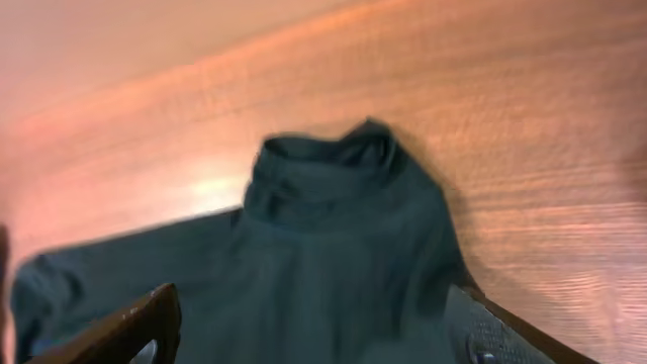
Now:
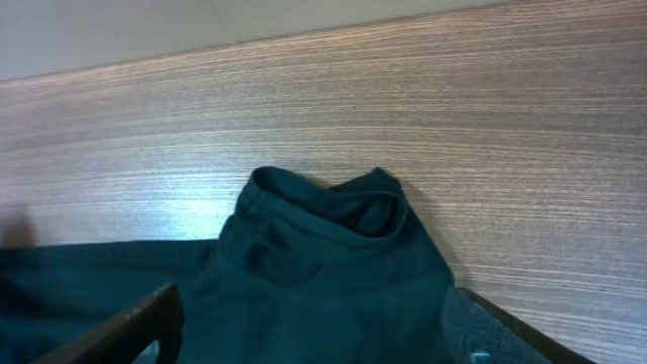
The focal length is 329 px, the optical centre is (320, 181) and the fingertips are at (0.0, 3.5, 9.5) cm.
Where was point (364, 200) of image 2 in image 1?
[361, 145]
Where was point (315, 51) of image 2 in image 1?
[303, 37]
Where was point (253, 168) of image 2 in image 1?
[264, 141]
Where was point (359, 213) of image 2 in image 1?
[358, 156]
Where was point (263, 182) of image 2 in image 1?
[273, 147]
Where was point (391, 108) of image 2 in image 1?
[373, 69]
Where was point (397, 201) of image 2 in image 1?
[388, 140]
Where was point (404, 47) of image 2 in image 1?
[378, 18]
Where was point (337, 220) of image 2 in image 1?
[339, 165]
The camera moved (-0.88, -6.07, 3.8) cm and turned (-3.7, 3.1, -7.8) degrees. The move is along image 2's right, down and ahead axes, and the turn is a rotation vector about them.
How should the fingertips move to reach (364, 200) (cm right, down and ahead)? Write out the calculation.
Same point in image 1: (361, 145)
Lens distortion: small
Corrected for the turn = (361, 145) rotated by (3.7, -3.1, 7.8) degrees = (349, 128)
Disparity in y = 128 - 200 = -72 px
Pixels from centre = 128 - 181 = -53 px
Depth = (focal length * move down - pixels from centre * move ahead) / disparity = (329 * (-6.07) - (-53) * 3.8) / (-72) = (-1997.03 - (-201.4)) / (-72) = -1795.63 / (-72) = 24.9 cm
Right of the camera = (x - centre x) * depth / focal length = (364 - 320) * 24.9 / 329 = 3.3 cm
Down from the camera = (y - centre y) * depth / focal length = (200 - 181) * 24.9 / 329 = 1.4 cm
Offset = (right, down, depth) - fingertips = (3.3, 1.4, 24.9) - (0.0, 3.5, 9.5) = (3.3, -2.1, 15.4) cm
Is that point where the fingertips would close? no
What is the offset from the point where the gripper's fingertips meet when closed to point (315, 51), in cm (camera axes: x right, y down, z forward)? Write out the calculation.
Same point in image 1: (303, 37)
Lens distortion: small
Corrected for the turn = (303, 37) rotated by (3.7, -3.1, 7.8) degrees = (306, 8)
Disparity in y = 8 - 51 = -43 px
Pixels from centre = 8 - 181 = -173 px
Depth = (focal length * move down - pixels from centre * move ahead) / disparity = (329 * (-6.07) - (-173) * 3.8) / (-43) = (-1997.03 - (-657.4)) / (-43) = -1339.63 / (-43) = 31.2 cm
Right of the camera = (x - centre x) * depth / focal length = (315 - 320) * 31.2 / 329 = -0.5 cm
Down from the camera = (y - centre y) * depth / focal length = (51 - 181) * 31.2 / 329 = -12.3 cm
Offset = (right, down, depth) - fingertips = (-0.5, -12.3, 31.2) - (0.0, 3.5, 9.5) = (-0.5, -15.8, 21.7) cm
Is that point where the fingertips would close? no
